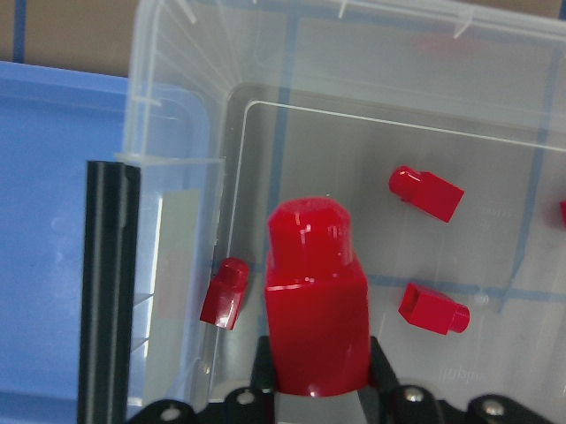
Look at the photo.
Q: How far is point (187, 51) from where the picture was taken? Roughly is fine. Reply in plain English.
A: Seen from the camera, point (187, 51) lies at a depth of 238 mm.
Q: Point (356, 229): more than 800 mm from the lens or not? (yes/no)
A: No.
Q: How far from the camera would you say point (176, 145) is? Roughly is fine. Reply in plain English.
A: The distance from the camera to point (176, 145) is 242 mm.
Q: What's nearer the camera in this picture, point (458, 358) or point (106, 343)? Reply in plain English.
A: Looking at point (458, 358) and point (106, 343), what sits nearer the lens is point (106, 343).
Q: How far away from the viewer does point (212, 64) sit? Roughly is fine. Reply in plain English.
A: Measured from the camera, point (212, 64) is 290 mm away.
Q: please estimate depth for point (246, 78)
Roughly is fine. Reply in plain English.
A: The image puts point (246, 78) at a depth of 360 mm.
